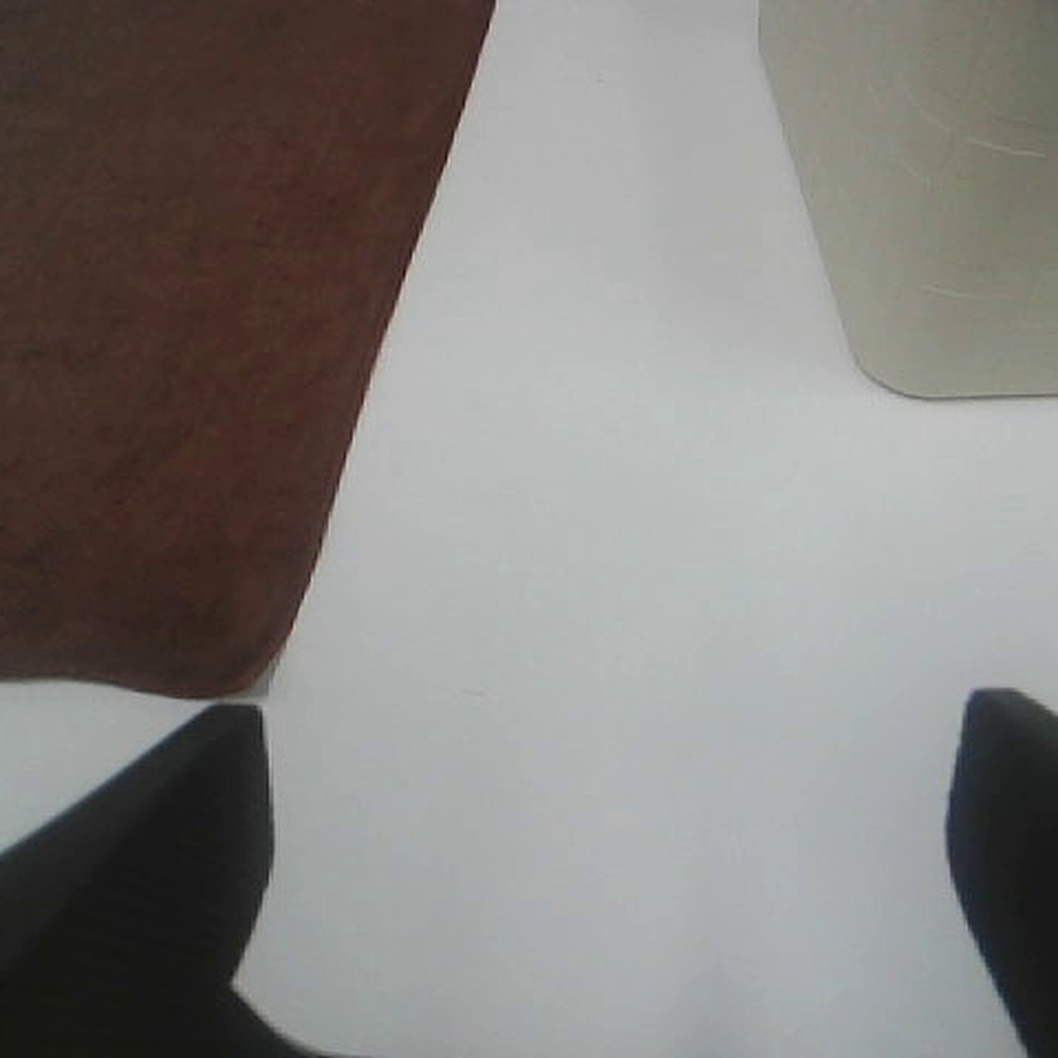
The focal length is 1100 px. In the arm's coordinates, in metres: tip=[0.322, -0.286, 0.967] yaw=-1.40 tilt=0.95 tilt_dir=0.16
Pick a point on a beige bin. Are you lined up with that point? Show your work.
Beige bin: at (1056, 197)
Where the gripper would land, going straight down: (562, 1055)
Offset right in the image ≈ 0.161 m
Offset up in the image ≈ 0.250 m
Image right, in the arm's axes = (cos(yaw), sin(yaw)) = (cos(-1.40), sin(-1.40)) = (0.170, -0.985)
Image up, in the arm's axes = (-sin(yaw), cos(yaw)) = (0.985, 0.170)
Move = offset right × image right + offset up × image up = 0.161 × (0.170, -0.985) + 0.250 × (0.985, 0.170) = (0.274, -0.116) m
Target = tip + move = (0.322, -0.286) + (0.274, -0.116) = (0.596, -0.402) m
Distance to move = √(0.274² + (-0.116)²) = 0.298 m
Lined up (within 0.02 m)? 0.298 ≥ 0.02, so no
